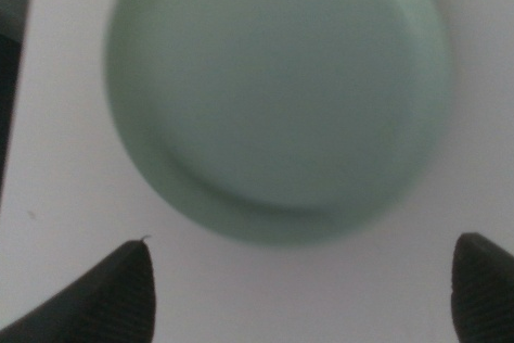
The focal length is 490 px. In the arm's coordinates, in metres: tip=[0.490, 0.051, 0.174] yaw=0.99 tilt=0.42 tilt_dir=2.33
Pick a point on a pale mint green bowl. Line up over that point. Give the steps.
Pale mint green bowl: pixel (279, 64)
Spot straight below the gripper: (272, 208)
Gap right in the picture ≈ 0.007 m
Gap up in the picture ≈ 0.081 m
Picture right, in the arm's axes = (cos(yaw), sin(yaw)) = (cos(0.99), sin(0.99)) = (0.549, 0.836)
Picture up, in the arm's axes = (-sin(yaw), cos(yaw)) = (-0.836, 0.549)
Move = gap right × picture right + gap up × picture up = 0.007 × (0.549, 0.836) + 0.081 × (-0.836, 0.549) = (-0.064, 0.050) m
New position = tip + move = (0.490, 0.051) + (-0.064, 0.050) = (0.426, 0.101) m
Length of the move = √((-0.064)² + 0.050²) = 0.081 m
Lined up already (within 0.02 m)? 0.081 ≥ 0.02, so no
